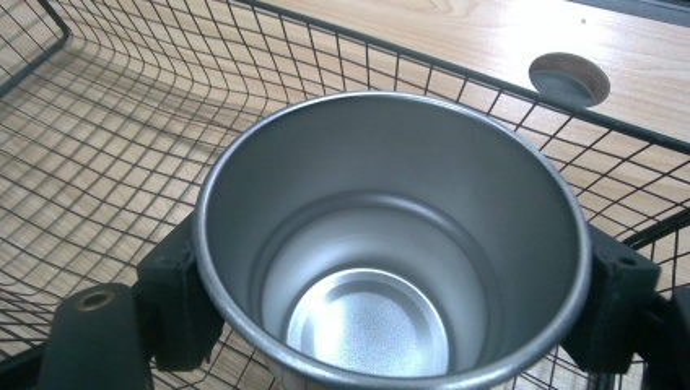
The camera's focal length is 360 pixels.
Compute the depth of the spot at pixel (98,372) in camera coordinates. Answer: 1.8 in.
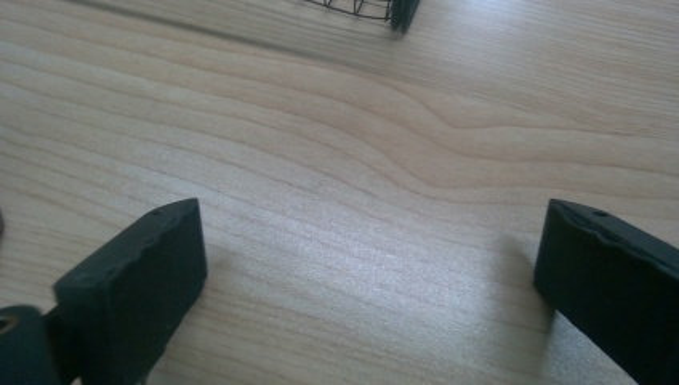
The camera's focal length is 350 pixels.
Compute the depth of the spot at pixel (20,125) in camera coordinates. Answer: 4.8 in.
